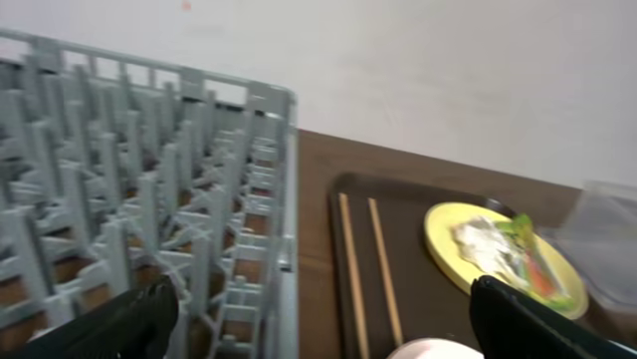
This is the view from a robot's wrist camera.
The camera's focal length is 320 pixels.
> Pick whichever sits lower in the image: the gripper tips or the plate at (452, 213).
The gripper tips are lower in the image.
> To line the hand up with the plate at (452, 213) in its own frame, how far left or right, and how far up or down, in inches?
Shift 7.2 inches to the right and 6.6 inches down.
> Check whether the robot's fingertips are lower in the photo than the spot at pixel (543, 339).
No.
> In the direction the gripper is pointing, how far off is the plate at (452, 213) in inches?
Around 12.3 inches to go.
